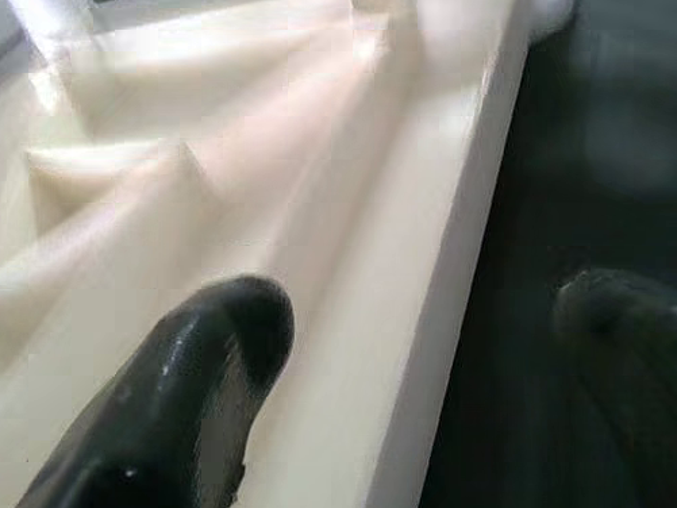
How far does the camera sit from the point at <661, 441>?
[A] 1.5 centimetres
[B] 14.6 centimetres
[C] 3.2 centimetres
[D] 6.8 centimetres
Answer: D
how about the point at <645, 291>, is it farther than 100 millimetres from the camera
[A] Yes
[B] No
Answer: B
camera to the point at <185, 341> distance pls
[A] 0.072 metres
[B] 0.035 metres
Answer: A
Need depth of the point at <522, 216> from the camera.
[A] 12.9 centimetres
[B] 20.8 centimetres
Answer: B
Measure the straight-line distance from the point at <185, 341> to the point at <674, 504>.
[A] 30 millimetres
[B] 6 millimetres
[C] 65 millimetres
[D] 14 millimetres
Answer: C
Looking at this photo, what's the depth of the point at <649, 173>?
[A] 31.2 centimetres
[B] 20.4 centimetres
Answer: B
